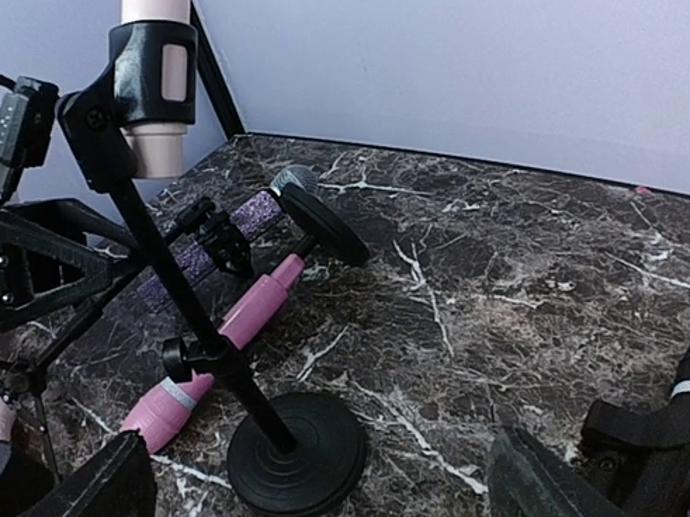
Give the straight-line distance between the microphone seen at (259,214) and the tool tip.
approx. 442 mm
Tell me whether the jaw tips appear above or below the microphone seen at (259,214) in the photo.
below
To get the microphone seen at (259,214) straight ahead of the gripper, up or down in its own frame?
down
